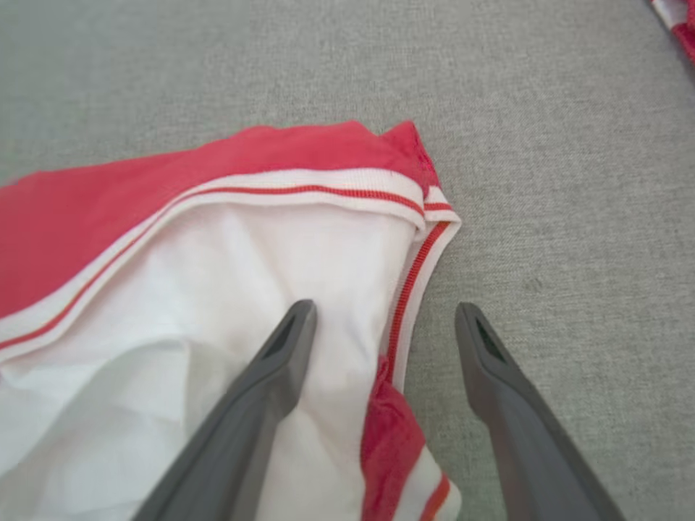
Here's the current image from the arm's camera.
How far off is the point at (554,147) from whoever took this picture (centimetres)? Answer in JSON. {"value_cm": 13.5}
Range to the point at (578,415) (centimetres)? Answer in JSON. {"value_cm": 10.8}
How far is the point at (465,218) from me, looking through this camera (centimetres)? Answer in JSON. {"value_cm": 13.4}
